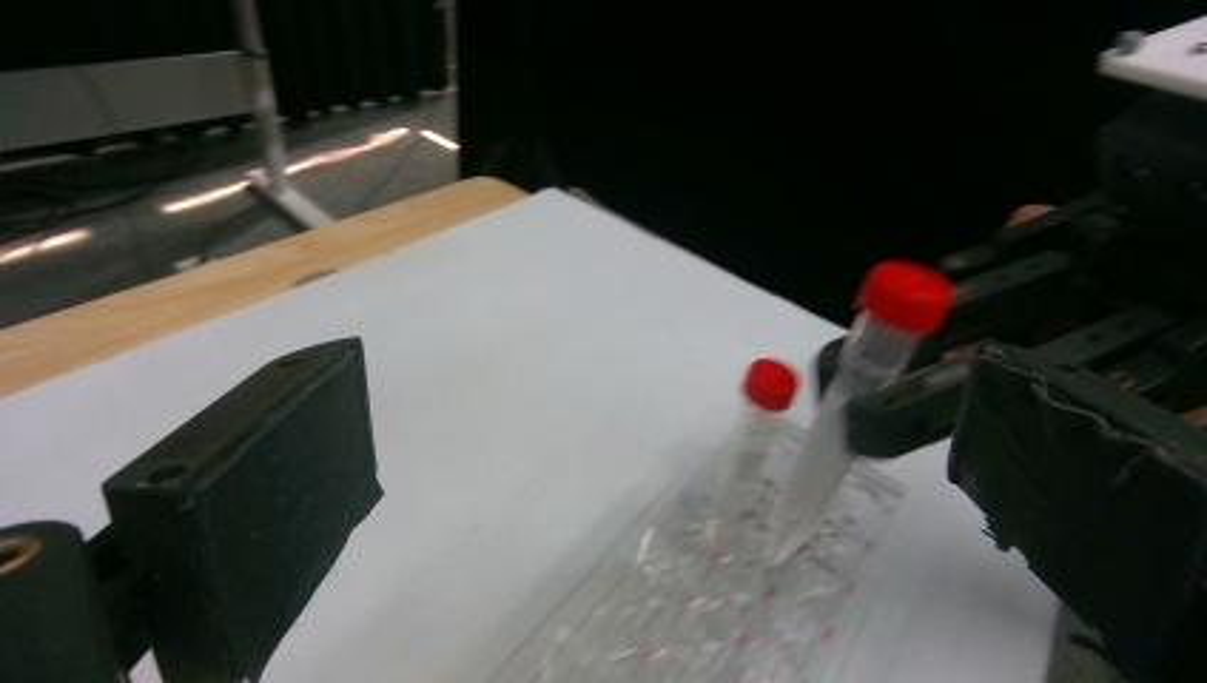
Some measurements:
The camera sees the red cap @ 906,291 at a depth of 15.9 cm.
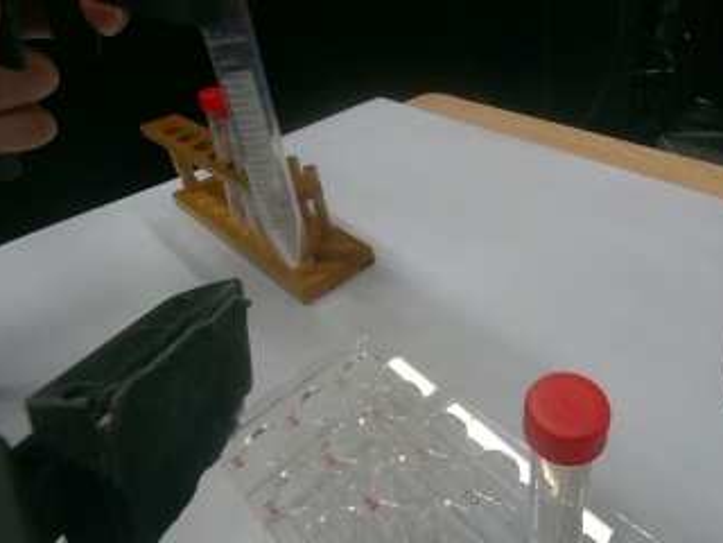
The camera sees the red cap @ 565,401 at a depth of 12.0 cm.
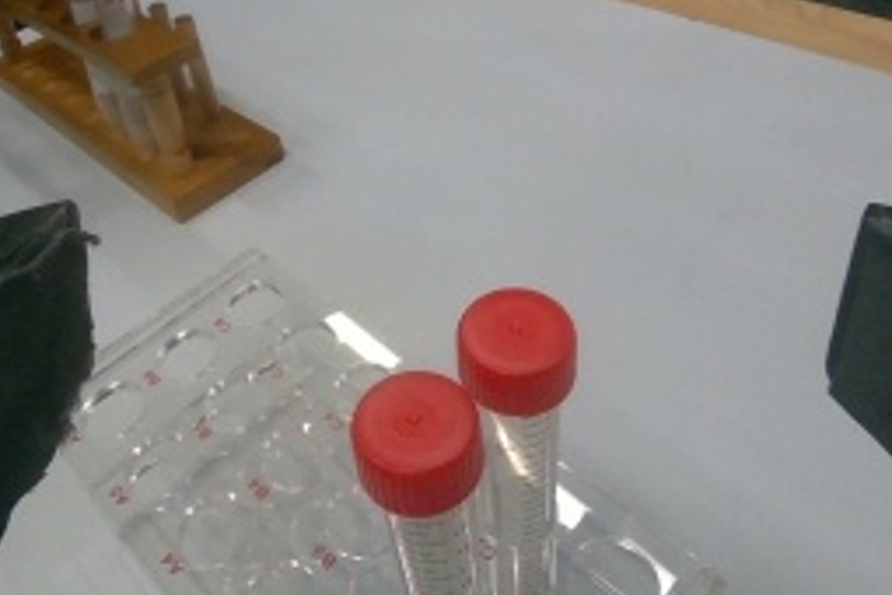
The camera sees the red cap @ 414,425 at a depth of 12.0 cm.
